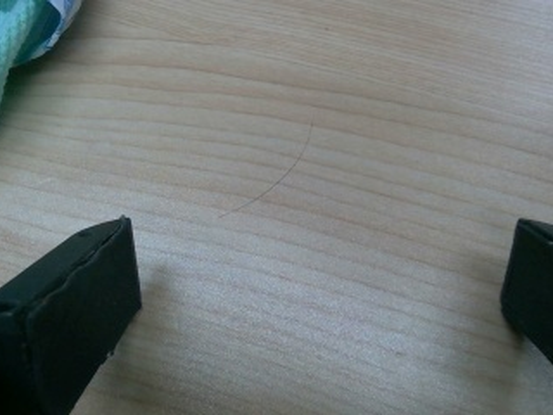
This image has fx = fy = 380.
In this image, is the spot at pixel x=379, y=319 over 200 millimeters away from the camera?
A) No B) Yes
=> A
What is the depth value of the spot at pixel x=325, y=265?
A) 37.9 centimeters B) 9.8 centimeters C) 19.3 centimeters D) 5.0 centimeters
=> B
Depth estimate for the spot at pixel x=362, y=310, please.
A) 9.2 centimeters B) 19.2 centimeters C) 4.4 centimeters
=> A
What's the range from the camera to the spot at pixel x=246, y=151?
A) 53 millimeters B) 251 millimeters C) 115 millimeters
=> C
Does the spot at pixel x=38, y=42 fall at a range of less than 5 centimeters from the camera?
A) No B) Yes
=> A
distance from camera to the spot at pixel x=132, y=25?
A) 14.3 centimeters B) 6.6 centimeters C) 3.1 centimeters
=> A
